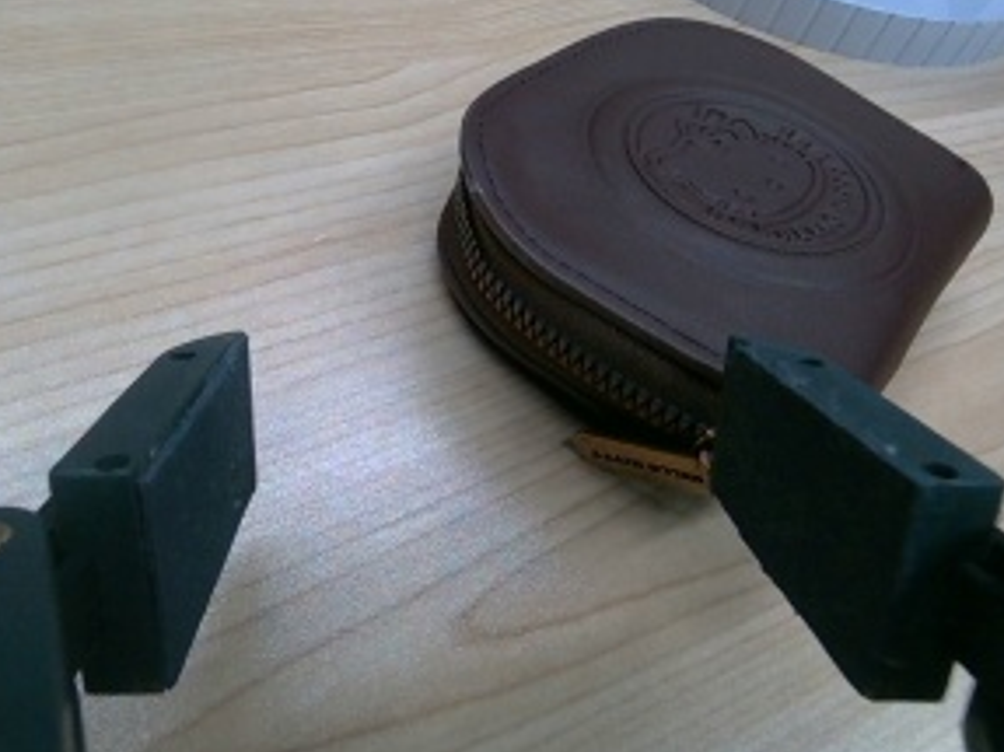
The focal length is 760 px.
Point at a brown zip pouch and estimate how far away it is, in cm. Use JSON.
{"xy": [697, 201], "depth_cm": 13.2}
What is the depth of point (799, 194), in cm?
13.8
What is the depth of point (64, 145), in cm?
16.0
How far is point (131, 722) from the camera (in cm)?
10.0
